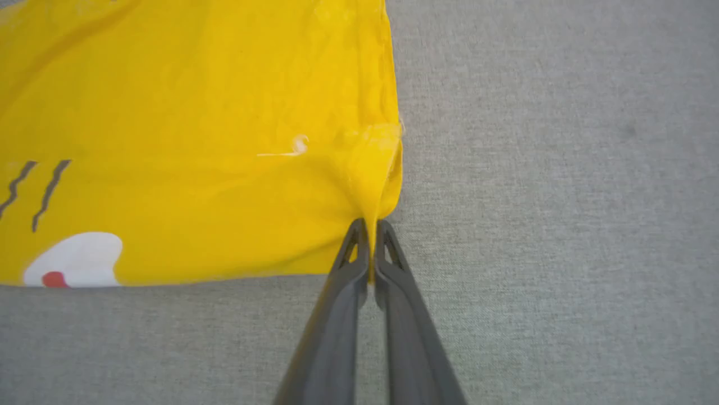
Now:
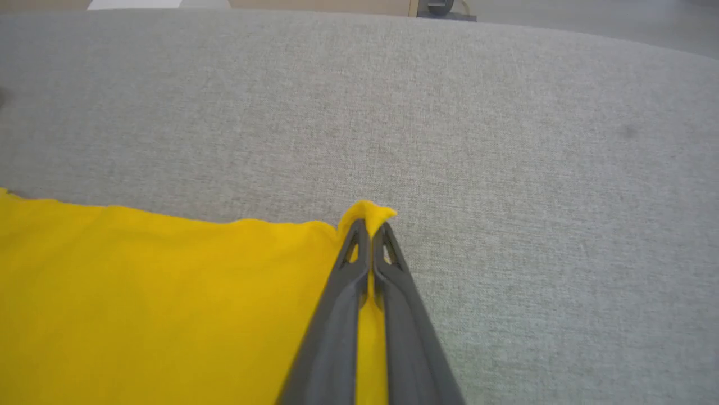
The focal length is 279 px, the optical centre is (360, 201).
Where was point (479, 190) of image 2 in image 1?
[447, 39]
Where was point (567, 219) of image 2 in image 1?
[523, 47]
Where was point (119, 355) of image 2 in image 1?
[189, 190]
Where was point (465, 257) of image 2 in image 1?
[441, 85]
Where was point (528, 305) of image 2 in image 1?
[495, 108]
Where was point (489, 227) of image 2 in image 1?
[458, 62]
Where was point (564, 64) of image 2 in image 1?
out of view
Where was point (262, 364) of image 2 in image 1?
[295, 175]
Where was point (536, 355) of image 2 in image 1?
[505, 140]
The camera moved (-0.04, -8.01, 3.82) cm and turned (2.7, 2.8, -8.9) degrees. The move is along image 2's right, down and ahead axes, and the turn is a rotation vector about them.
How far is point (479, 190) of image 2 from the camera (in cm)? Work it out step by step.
In image 1: (447, 39)
Lens distortion: small
Without the rotation = (447, 39) rotated by (-2.7, -2.8, 8.9) degrees = (452, 72)
Disparity in y = 72 − 190 = -118 px
Pixels from centre = 72 − 201 = -129 px
Depth = (focal length × move down − pixels from centre × move ahead) / disparity = (279 × (-8.01) − (-129) × 3.82) / (-118) = (-2234.79 − (-492.78)) / (-118) = -1742.01 / (-118) = 14.8 cm
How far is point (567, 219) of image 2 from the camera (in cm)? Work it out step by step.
In image 1: (523, 47)
Lens distortion: small
Without the rotation = (523, 47) rotated by (-2.7, -2.8, 8.9) degrees = (521, 92)
Disparity in y = 92 − 219 = -127 px
Pixels from centre = 92 − 201 = -109 px
Depth = (focal length × move down − pixels from centre × move ahead) / disparity = (279 × (-8.01) − (-109) × 3.82) / (-127) = (-2234.79 − (-416.38)) / (-127) = -1818.41 / (-127) = 14.3 cm
